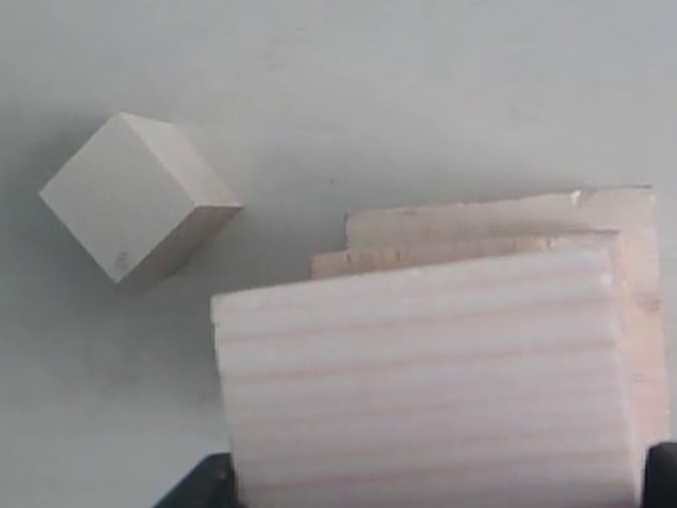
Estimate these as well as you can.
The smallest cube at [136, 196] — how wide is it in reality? 5.0 cm.
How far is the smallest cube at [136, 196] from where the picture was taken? 28.4 cm.
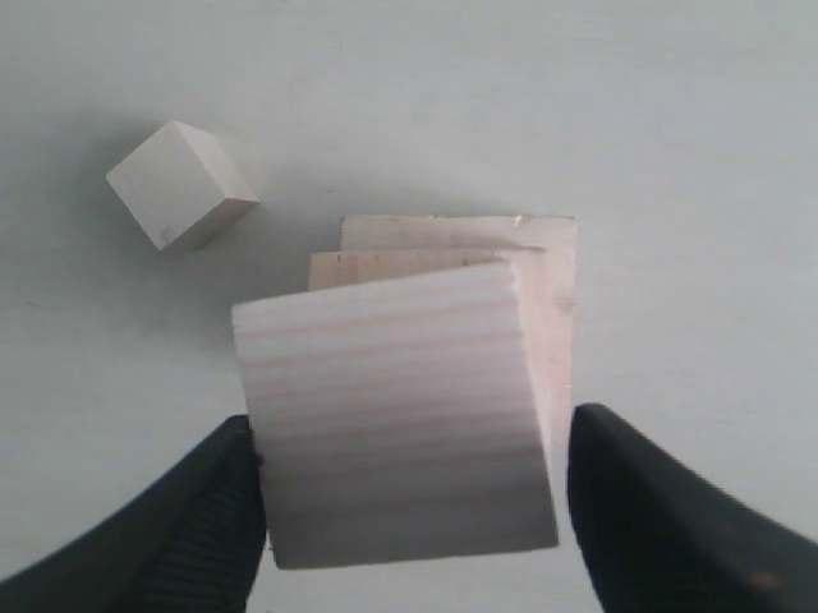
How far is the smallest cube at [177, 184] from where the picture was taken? 27.1 cm.
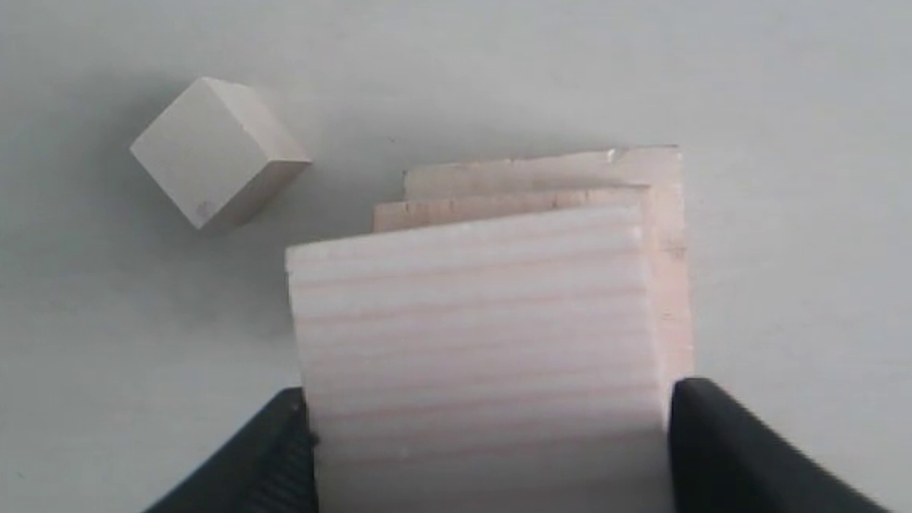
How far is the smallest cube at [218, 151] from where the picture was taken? 28.2 cm.
